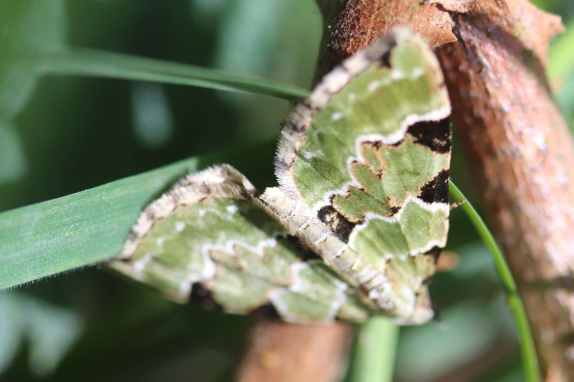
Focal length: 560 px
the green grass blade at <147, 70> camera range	36 millimeters
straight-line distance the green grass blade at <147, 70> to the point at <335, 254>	17 millimeters
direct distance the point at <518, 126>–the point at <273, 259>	19 millimeters
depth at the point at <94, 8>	49 millimeters
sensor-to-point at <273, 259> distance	41 millimeters
